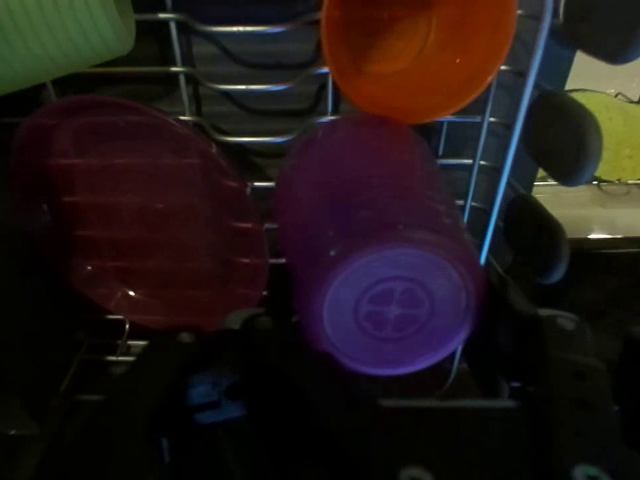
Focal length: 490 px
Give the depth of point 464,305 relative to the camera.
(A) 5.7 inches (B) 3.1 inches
A
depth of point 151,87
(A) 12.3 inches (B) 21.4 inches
A
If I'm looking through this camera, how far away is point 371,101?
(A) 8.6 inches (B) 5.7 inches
A
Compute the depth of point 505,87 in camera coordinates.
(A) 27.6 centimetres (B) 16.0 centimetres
A
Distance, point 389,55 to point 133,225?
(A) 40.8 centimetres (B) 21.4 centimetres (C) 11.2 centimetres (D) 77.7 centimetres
B
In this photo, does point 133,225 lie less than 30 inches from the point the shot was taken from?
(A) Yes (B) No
A
